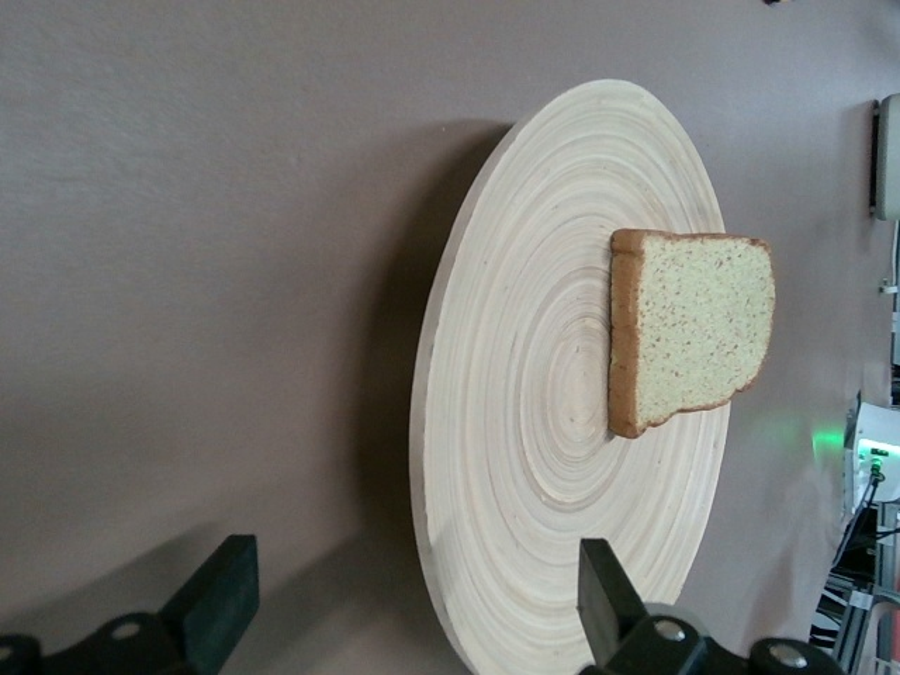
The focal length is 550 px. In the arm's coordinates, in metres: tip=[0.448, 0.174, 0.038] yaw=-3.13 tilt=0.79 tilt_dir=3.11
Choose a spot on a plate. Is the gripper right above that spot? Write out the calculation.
Plate: pixel (547, 422)
Going straight down, the gripper lands at: (335, 507)
Offset right in the image ≈ 0.116 m
Offset up in the image ≈ 0.011 m
Image right, in the arm's axes = (cos(yaw), sin(yaw)) = (cos(-3.13), sin(-3.13)) = (-1.000, -0.012)
Image up, in the arm's axes = (-sin(yaw), cos(yaw)) = (0.012, -1.000)
Move = offset right × image right + offset up × image up = 0.116 × (-1.000, -0.012) + 0.011 × (0.012, -1.000) = (-0.116, -0.012) m
Target = tip + move = (0.448, 0.174) + (-0.116, -0.012) = (0.332, 0.162) m
Distance to move = √((-0.116)² + (-0.012)²) = 0.117 m
Lined up (within 0.02 m)? 0.117 ≥ 0.02, so no
